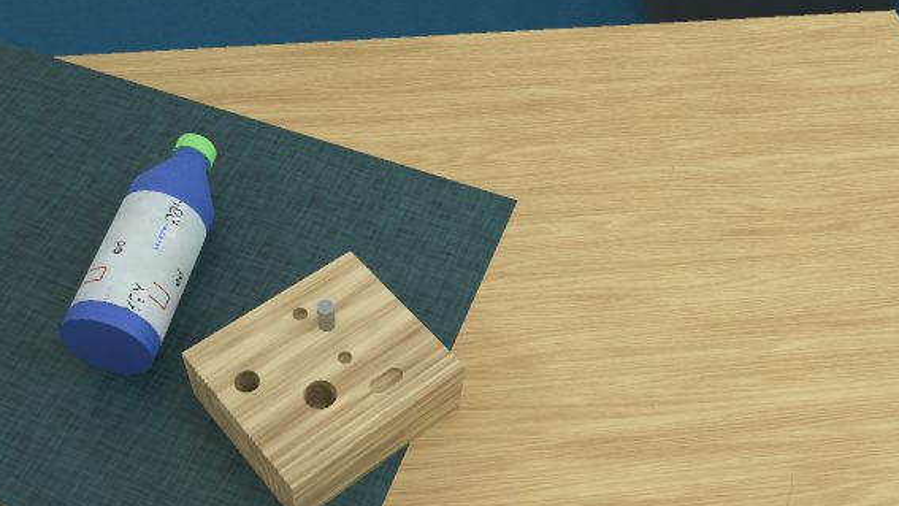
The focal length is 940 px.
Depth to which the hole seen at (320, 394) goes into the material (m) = 0.03
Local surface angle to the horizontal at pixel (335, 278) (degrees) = 0
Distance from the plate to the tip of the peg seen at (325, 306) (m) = 0.02
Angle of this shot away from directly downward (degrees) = 39
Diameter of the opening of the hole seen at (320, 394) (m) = 0.02
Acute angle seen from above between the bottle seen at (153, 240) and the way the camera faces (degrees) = 5
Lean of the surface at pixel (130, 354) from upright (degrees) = 0
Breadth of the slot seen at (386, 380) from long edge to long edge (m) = 0.01
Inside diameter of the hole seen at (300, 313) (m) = 0.01
